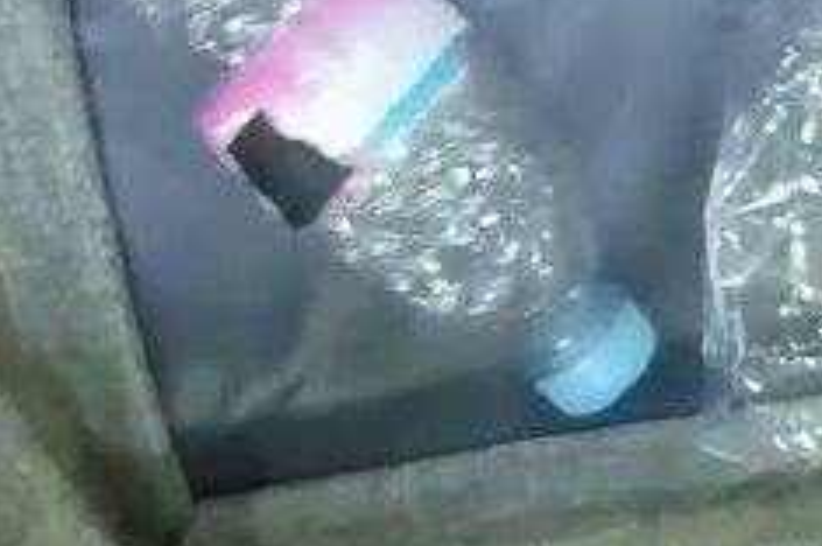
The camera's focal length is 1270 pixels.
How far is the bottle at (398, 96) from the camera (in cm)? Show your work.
Actual size: about 5.6 cm
Endpoints: (275, 212), (467, 33)
Size in the image = sqrt((467 - 275)^2 + (212 - 33)^2) = 262 px
Depth = focal length * actual size / size in the image = 1270 * 5.6 / 262 = 27.1 cm
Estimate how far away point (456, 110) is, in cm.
27.3
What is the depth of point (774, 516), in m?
0.326
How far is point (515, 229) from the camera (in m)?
0.289
